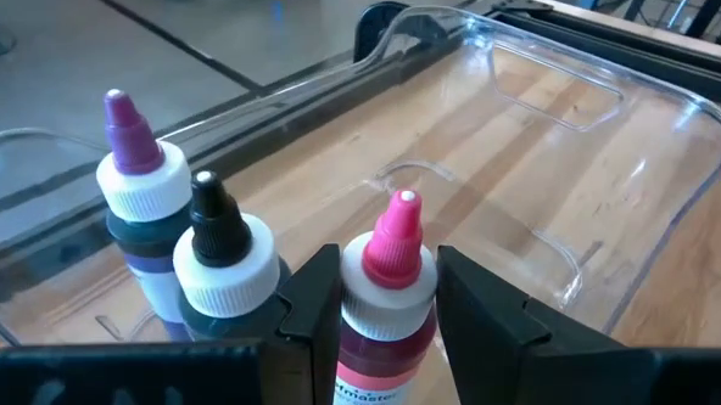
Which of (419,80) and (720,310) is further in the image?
(419,80)

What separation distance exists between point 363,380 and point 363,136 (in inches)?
9.28

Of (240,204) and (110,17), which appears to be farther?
(110,17)

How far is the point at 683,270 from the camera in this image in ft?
0.784

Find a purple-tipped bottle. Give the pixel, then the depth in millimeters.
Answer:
[139, 220], 126 millimeters

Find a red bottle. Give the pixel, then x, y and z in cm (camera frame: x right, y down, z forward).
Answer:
[383, 305], at (0.5, 2.4, 9.2)

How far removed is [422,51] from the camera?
0.412 m

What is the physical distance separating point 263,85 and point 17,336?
6.682 feet

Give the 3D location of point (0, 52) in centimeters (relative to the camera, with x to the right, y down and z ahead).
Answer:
(-194.9, -81.2, 211.2)

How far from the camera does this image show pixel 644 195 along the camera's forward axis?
288 millimetres

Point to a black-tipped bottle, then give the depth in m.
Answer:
[223, 263], 0.102 m

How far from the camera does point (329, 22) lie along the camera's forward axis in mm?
2783

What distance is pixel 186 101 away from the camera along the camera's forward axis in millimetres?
1906

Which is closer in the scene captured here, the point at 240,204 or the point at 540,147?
the point at 240,204

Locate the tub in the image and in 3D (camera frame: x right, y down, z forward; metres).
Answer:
(602, 111), at (0.232, -0.088, 0.374)

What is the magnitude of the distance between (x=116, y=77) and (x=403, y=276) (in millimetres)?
2412

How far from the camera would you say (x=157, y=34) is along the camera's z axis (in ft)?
8.002

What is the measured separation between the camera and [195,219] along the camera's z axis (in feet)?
0.322

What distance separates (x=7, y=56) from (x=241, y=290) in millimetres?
2847

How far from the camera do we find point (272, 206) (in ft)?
0.840

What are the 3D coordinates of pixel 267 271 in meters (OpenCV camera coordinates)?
(-0.025, 0.019, 0.107)
